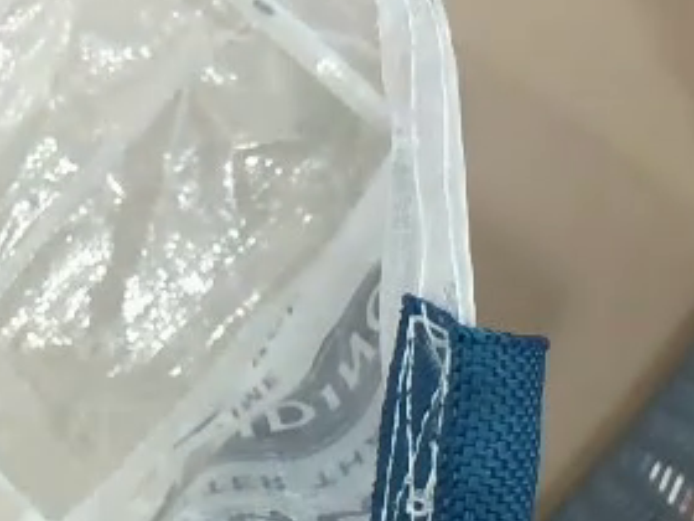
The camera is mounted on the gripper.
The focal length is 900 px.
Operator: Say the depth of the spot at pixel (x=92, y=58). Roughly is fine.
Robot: Somewhere near 37 cm.
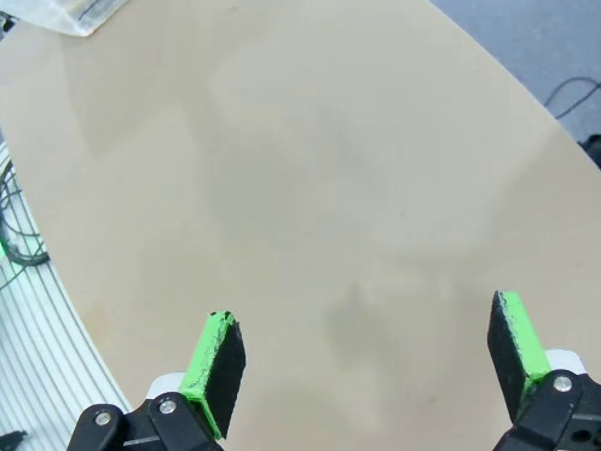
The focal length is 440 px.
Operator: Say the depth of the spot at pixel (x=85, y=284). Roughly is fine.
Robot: Somewhere near 52 cm.
